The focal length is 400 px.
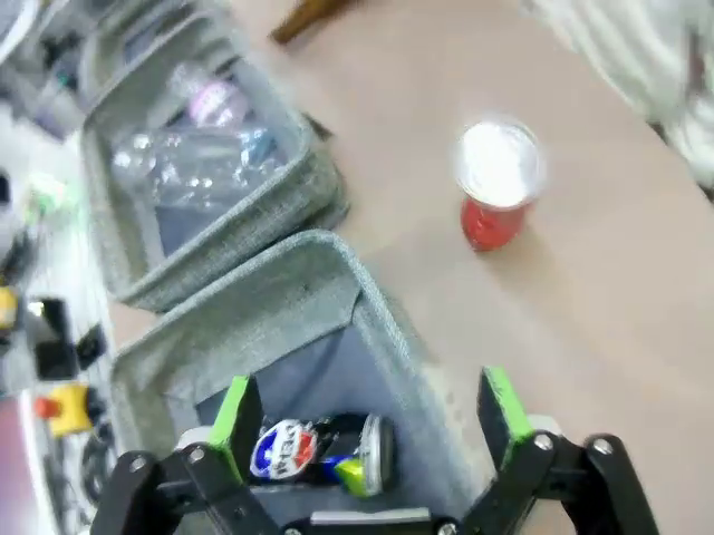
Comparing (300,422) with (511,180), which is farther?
(300,422)

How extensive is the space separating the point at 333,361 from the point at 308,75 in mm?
330

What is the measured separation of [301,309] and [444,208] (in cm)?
14.7

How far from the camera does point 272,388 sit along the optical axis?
0.31 m

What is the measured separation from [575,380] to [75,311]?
0.76 meters

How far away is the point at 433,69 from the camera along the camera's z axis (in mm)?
391

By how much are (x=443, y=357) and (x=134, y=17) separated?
2.564 feet

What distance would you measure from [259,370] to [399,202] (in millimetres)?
188

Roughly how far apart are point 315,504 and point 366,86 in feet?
1.33

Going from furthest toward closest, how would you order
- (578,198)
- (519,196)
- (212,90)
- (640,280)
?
(212,90)
(578,198)
(640,280)
(519,196)

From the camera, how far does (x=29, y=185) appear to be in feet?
2.04

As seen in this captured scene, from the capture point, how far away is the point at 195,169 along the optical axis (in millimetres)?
322

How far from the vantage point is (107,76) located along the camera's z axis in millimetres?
541

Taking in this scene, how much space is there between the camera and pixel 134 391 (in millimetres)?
284

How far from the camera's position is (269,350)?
322 millimetres

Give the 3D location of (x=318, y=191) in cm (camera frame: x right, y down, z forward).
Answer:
(-3.1, -6.6, 31.1)

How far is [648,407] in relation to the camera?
24.4 cm

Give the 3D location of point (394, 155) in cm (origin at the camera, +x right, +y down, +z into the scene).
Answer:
(3.4, -11.3, 36.9)

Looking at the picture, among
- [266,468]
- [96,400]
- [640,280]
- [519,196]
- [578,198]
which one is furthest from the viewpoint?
[96,400]

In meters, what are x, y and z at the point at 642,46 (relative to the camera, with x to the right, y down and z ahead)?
(0.284, -0.229, 0.286)

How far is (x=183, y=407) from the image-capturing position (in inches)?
12.60

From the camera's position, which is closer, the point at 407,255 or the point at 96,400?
the point at 407,255

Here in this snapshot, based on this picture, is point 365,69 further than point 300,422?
Yes
